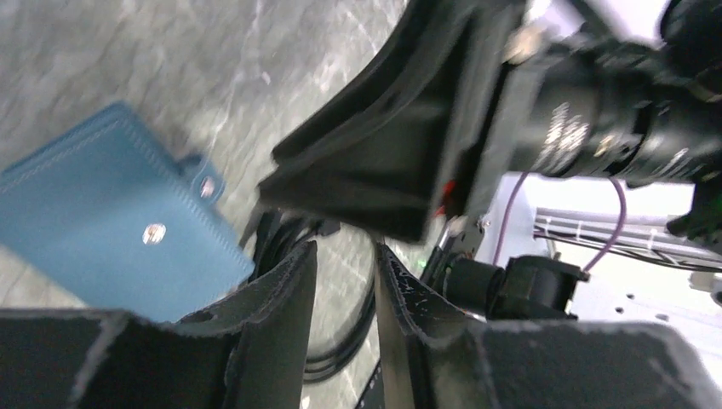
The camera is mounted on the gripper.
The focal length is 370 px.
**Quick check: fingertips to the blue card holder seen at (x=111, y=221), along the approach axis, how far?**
The approach depth from the fingertips to the blue card holder seen at (x=111, y=221) is about 1.8 cm.

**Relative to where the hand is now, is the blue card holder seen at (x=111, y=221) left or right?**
To line up with the blue card holder seen at (x=111, y=221), the gripper must shift left.

